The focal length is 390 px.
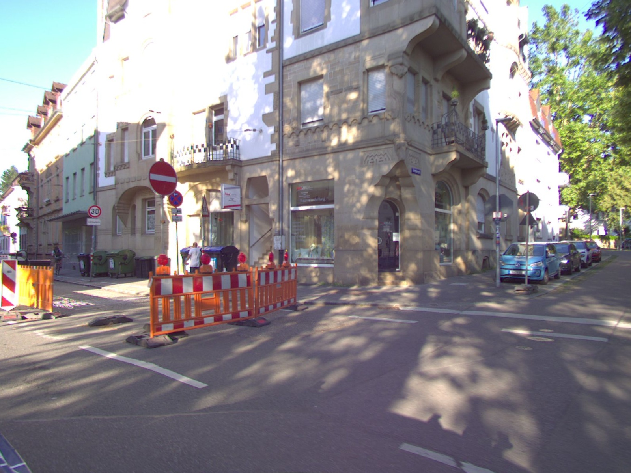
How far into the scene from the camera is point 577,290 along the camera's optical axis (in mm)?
13207

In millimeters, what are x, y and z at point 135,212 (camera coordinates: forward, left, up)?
(21104, 9871, 1291)

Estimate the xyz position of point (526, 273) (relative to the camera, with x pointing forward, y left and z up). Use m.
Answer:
(14.08, -7.34, -1.27)

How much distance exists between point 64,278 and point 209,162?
1904cm

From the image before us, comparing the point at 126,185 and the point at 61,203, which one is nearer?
the point at 126,185

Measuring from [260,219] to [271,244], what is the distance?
130 centimetres

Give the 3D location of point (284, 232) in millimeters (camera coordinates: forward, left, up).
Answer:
(15432, 1227, 154)

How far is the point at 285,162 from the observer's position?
15461 millimetres

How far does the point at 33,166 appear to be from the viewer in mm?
39638

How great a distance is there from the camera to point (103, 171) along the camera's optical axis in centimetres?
2307

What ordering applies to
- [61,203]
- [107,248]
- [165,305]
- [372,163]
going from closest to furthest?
[165,305], [372,163], [107,248], [61,203]

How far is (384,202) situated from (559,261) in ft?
24.3

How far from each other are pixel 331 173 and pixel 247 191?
4.12m

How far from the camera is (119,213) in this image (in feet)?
68.5

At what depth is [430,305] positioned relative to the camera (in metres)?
10.6

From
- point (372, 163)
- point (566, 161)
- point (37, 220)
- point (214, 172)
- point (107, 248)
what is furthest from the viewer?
point (566, 161)

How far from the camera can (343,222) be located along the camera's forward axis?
1402 centimetres

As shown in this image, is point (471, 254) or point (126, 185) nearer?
point (471, 254)

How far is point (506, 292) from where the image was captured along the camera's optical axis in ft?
40.9

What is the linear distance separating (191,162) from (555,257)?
15658mm

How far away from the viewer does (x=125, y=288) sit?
18.0 m

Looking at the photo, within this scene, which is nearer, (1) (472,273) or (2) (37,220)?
(1) (472,273)

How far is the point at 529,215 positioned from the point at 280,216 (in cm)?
848
